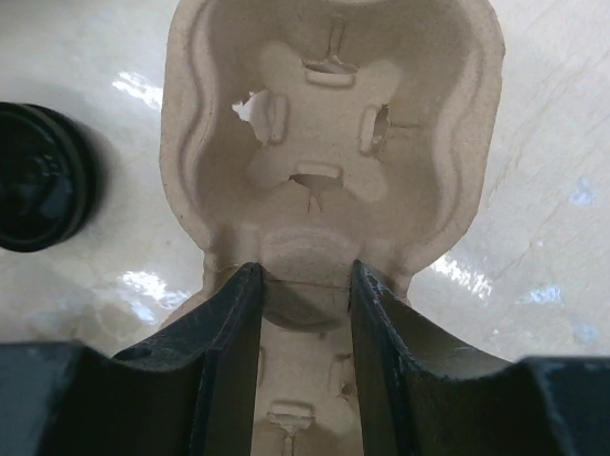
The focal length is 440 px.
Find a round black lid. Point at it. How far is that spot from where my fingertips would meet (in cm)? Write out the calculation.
Where the fingertips would meet: at (306, 272), depth ≈ 14.9 cm
Round black lid: at (21, 161), depth ≈ 26.6 cm
Forward = object depth - fingertip depth = 26.6 - 14.9 = 11.7 cm
Right of the fingertips ≈ -17.8 cm
Down from the fingertips ≈ -5.5 cm
Distance = sqrt(forward^2 + right^2 + down^2) = sqrt(11.7^2 + (-17.8)^2 + (-5.5)^2) = 22.0 cm
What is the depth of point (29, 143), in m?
0.26
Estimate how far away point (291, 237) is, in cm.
14.8
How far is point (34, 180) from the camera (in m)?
0.27
